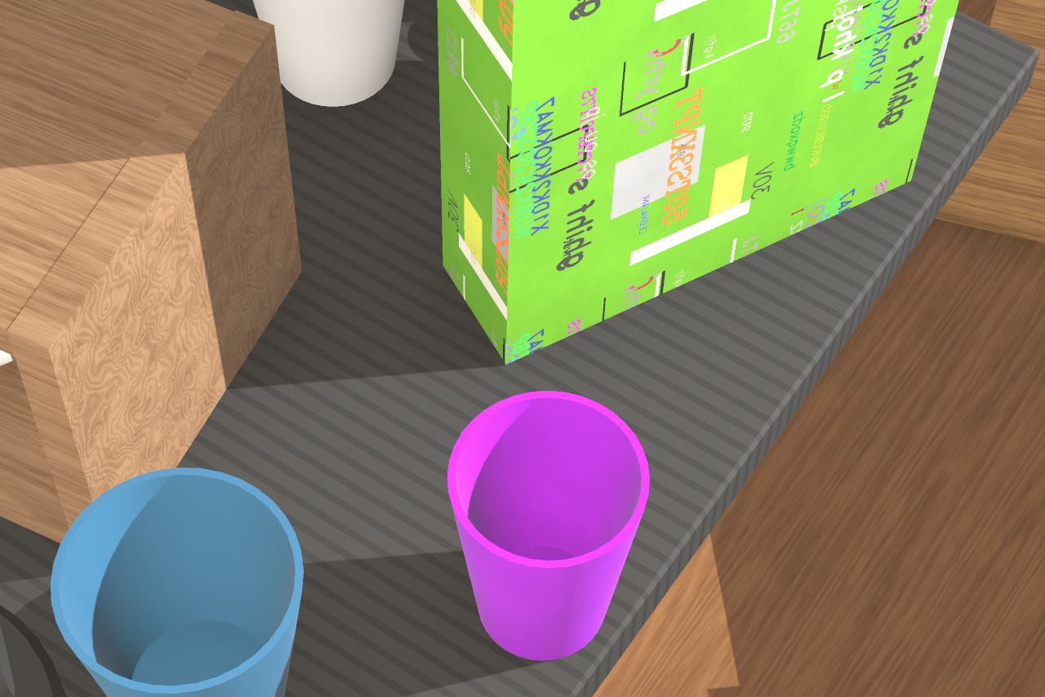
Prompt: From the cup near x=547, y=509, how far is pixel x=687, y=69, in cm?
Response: 18.2 centimetres

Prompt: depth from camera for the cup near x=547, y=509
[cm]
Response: 92.0 centimetres

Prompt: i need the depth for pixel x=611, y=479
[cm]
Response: 88.3 centimetres

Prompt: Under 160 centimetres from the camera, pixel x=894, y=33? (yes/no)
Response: Yes

